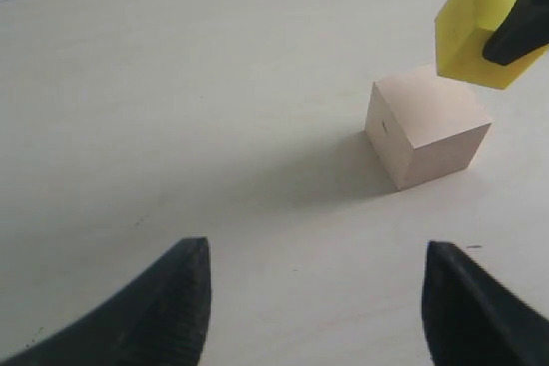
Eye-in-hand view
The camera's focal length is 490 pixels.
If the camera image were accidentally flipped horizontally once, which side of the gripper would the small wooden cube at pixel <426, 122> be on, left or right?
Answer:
left
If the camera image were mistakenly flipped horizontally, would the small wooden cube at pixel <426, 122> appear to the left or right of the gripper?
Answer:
left
